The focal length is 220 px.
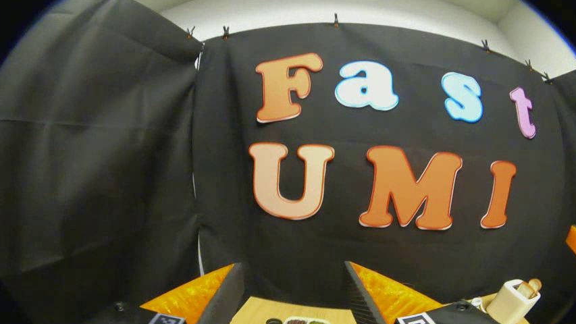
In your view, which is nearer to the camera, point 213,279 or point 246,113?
point 213,279

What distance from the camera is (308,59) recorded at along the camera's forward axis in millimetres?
830

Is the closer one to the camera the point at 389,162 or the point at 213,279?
the point at 213,279

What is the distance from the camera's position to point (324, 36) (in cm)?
81.6

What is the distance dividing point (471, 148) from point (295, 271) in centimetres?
91.9

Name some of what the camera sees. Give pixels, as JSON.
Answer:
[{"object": "white holder", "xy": [511, 302]}]

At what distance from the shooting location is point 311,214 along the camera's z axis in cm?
79.1

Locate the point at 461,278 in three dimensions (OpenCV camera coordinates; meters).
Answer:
(0.727, 0.528, 0.547)

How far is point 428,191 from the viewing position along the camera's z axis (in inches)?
25.32

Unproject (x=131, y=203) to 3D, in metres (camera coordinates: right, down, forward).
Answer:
(-0.547, 0.150, 0.595)

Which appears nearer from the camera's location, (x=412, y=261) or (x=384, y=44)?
(x=412, y=261)

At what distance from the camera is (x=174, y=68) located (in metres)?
0.842

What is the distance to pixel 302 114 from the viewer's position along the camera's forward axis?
2.695 feet

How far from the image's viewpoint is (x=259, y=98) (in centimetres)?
89.6

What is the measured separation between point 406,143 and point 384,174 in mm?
153

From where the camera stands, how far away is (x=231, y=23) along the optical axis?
3.393 ft

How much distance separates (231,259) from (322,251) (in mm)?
500

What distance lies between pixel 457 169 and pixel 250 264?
1016mm
